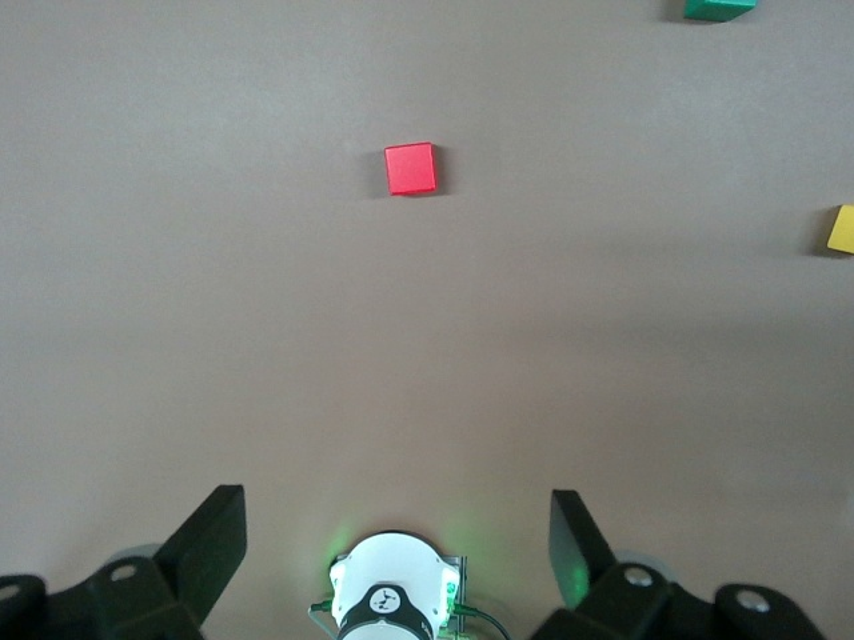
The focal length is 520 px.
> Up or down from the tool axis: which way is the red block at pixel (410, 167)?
up
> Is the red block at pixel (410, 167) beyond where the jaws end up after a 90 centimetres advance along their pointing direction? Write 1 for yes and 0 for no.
0
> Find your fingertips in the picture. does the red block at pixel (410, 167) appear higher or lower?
higher
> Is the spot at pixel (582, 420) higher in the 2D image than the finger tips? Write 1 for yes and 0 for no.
1
